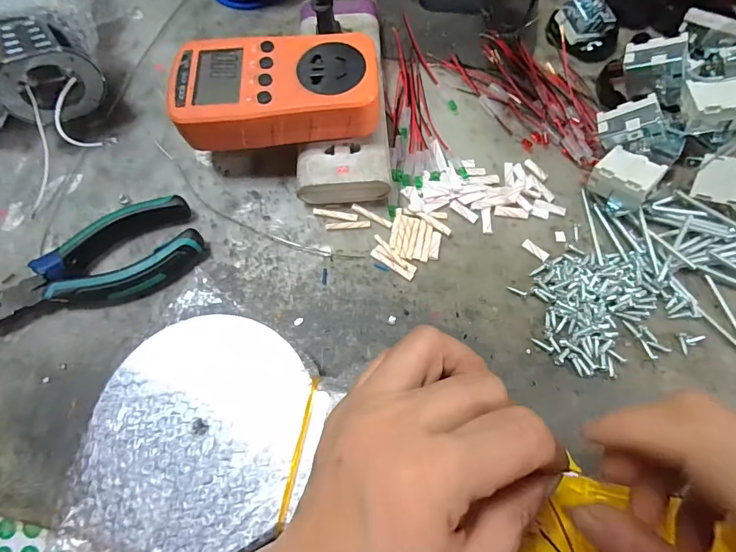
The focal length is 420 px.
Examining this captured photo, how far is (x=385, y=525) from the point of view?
4.81 inches

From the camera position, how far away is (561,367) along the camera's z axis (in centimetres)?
25.8

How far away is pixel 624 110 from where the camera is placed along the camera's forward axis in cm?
27.6

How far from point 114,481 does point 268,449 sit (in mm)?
75

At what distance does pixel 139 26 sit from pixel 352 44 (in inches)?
8.19

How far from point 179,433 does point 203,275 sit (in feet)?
0.30

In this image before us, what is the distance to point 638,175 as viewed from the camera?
0.27 meters

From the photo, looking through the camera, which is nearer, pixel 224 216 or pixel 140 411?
pixel 140 411

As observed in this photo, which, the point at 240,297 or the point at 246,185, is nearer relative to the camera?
the point at 240,297

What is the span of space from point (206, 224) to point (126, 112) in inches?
4.66

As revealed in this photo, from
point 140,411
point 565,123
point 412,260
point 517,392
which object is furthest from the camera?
point 565,123

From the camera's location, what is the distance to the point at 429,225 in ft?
0.94

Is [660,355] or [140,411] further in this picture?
[660,355]

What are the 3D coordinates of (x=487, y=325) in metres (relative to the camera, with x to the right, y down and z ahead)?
(0.076, 0.031, 0.268)

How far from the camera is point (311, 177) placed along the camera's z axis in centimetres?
27.2

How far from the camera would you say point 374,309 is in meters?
0.27

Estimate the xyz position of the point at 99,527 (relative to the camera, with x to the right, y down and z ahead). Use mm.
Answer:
(-130, 122, 212)

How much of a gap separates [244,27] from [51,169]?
7.31 inches

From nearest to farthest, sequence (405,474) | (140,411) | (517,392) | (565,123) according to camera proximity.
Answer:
(405,474) < (140,411) < (517,392) < (565,123)

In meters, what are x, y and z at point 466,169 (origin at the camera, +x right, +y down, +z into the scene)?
(0.071, -0.078, 0.301)

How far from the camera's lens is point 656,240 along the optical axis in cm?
27.9

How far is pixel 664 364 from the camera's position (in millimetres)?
263

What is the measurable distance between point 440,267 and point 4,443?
0.27 metres
